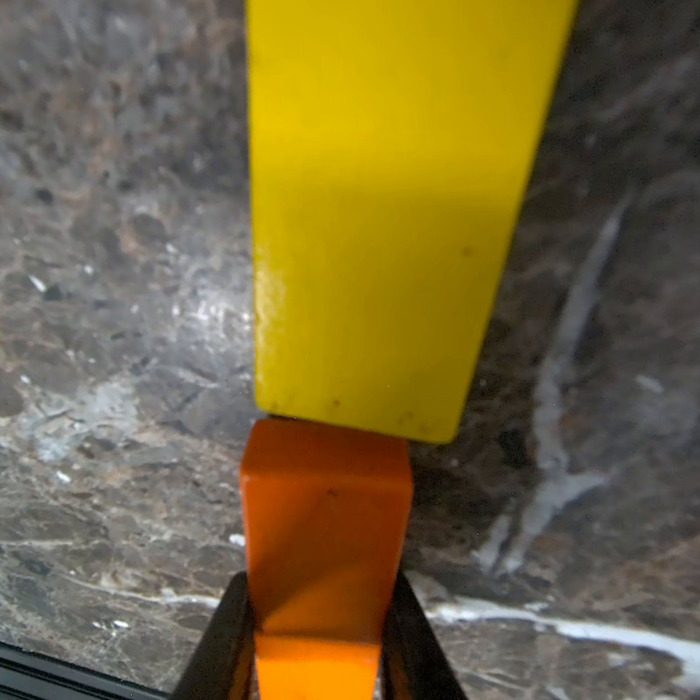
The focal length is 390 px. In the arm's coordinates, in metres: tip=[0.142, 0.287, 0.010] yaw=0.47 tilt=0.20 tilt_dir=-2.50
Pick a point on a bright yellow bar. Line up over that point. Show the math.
Bright yellow bar: pixel (346, 222)
Spot straight below the gripper: (318, 583)
Offset right in the image: about 0.005 m
Offset up in the image: about 0.080 m
Image right, in the arm's axes = (cos(yaw), sin(yaw)) = (cos(0.47), sin(0.47)) = (0.892, 0.453)
Image up, in the arm's axes = (-sin(yaw), cos(yaw)) = (-0.453, 0.892)
Move = offset right * image right + offset up * image up = 0.005 * (0.892, 0.453) + 0.080 * (-0.453, 0.892) = (-0.032, 0.074) m
New position = tip + move = (0.142, 0.287) + (-0.032, 0.074) = (0.110, 0.361) m
Distance to move = sqrt((-0.032)^2 + 0.074^2) = 0.081 m
Lined up before the move (within 0.02 m)? 0.081 >= 0.02, so no
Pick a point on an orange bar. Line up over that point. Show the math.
Orange bar: pixel (326, 482)
Spot straight below the gripper: (318, 583)
Offset right in the image: about 0.003 m
Offset up in the image: about 0.042 m
Image right, in the arm's axes = (cos(yaw), sin(yaw)) = (cos(0.47), sin(0.47)) = (0.892, 0.453)
Image up, in the arm's axes = (-sin(yaw), cos(yaw)) = (-0.453, 0.892)
Move = offset right * image right + offset up * image up = 0.003 * (0.892, 0.453) + 0.042 * (-0.453, 0.892) = (-0.016, 0.039) m
New position = tip + move = (0.142, 0.287) + (-0.016, 0.039) = (0.126, 0.326) m
Distance to move = sqrt((-0.016)^2 + 0.039^2) = 0.042 m
Lined up before the move (within 0.02 m)? 0.042 >= 0.02, so no
